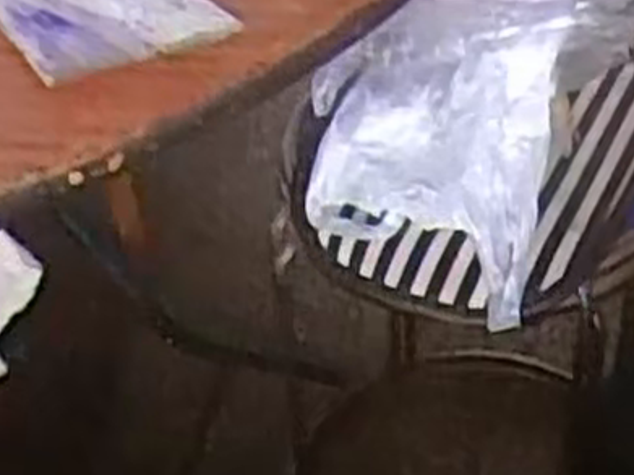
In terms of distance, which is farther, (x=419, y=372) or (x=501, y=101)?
(x=419, y=372)

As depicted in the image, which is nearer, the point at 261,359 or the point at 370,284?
the point at 370,284

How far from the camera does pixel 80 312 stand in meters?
1.18

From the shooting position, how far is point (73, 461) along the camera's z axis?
126.0cm

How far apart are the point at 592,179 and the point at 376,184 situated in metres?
0.15

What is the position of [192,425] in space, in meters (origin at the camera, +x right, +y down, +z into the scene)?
(-0.124, 0.189, 1.276)

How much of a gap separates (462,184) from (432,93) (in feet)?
0.26

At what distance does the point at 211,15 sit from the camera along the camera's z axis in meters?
0.47

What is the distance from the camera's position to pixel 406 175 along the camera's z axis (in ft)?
2.66

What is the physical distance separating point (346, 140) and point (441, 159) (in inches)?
2.55

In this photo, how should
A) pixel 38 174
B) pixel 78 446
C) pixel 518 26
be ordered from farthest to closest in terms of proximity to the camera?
pixel 78 446 → pixel 518 26 → pixel 38 174

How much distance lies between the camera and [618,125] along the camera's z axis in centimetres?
87.6

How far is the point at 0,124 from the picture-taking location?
0.45 meters

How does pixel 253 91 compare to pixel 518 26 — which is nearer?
pixel 253 91

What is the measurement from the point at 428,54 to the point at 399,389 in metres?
0.54

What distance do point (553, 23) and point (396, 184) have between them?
143 millimetres

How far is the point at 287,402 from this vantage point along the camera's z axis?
128.6cm

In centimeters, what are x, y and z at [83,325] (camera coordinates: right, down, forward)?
(-21.2, 8.1, 118.8)

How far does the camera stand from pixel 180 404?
126.3cm

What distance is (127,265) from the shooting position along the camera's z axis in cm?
118.4

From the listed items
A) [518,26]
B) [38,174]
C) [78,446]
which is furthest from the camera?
[78,446]

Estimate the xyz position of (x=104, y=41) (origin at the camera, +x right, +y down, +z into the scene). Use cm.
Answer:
(-7.2, -6.7, 45.0)

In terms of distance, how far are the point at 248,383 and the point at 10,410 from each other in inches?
8.82
